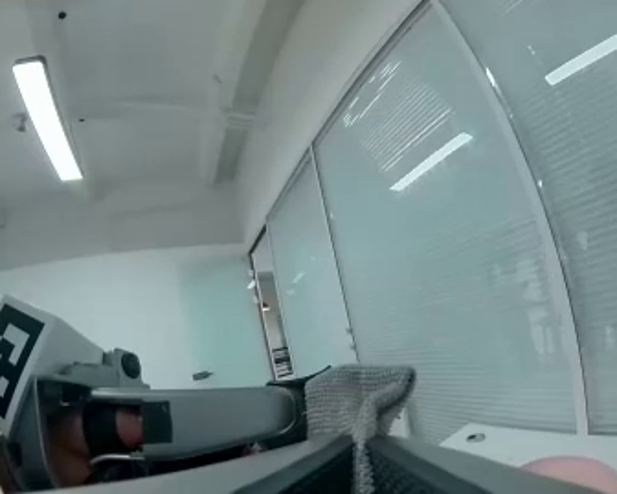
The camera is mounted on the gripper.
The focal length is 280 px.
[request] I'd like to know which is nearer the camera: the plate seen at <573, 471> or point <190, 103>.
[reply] The plate seen at <573, 471>.
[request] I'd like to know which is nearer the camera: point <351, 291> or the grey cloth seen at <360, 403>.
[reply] The grey cloth seen at <360, 403>.
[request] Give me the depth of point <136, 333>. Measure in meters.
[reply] Roughly 2.494 m.
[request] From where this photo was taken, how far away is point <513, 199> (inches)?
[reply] Roughly 25.3 in.
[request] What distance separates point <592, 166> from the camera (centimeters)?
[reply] Roughly 44.3 cm.
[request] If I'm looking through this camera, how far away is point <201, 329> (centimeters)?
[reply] Roughly 270.4 cm.
